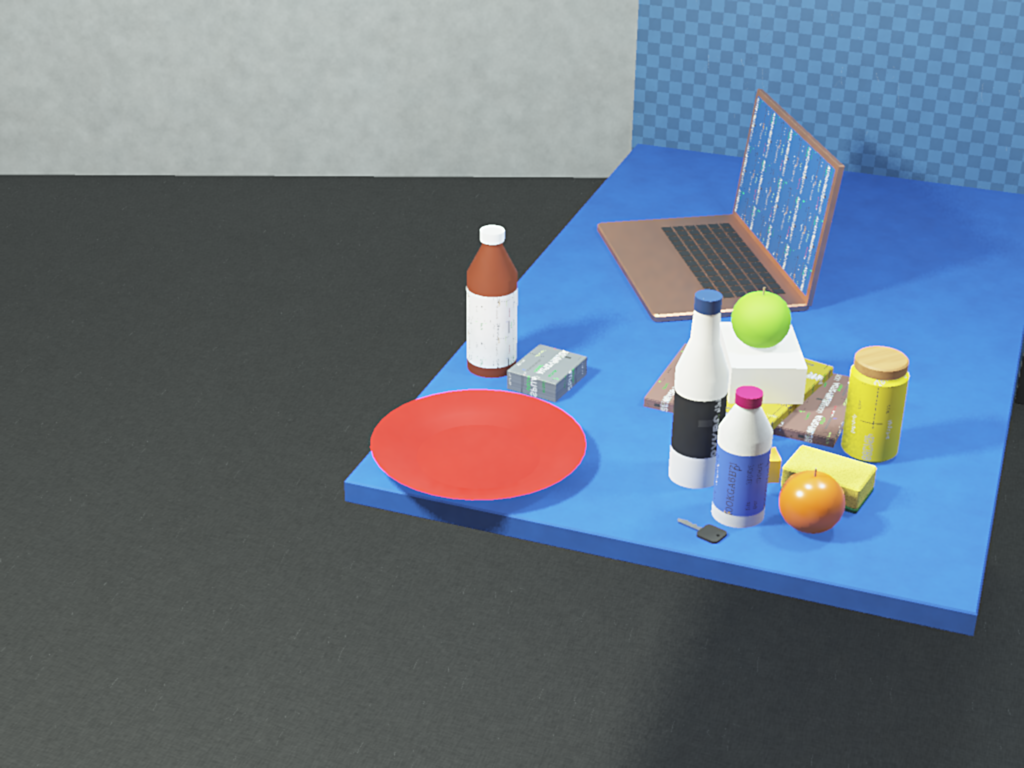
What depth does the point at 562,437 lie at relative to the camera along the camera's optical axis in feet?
6.059

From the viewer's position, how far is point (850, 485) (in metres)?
1.725

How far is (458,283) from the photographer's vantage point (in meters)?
4.046

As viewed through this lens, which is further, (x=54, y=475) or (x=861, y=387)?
(x=54, y=475)

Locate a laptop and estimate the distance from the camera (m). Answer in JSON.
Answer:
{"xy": [746, 238], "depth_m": 2.389}

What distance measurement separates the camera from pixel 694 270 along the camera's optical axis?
2.279m

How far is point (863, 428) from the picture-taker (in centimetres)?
180.7

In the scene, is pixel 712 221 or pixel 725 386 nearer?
pixel 725 386

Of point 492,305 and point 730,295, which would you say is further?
point 730,295

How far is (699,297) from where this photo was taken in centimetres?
168.9

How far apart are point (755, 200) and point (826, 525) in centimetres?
83.2

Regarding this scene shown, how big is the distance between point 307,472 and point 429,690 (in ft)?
2.456

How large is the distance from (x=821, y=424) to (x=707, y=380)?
24.3 cm

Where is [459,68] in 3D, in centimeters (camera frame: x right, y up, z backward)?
(-15.5, 93.0, -456.4)

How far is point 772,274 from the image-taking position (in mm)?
2272

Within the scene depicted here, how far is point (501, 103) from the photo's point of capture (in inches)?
181.75

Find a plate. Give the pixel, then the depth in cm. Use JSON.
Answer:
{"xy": [478, 444], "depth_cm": 185.2}

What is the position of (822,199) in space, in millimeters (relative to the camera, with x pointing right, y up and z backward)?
(429, 255, -2139)

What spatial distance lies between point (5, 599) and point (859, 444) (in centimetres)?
170.1
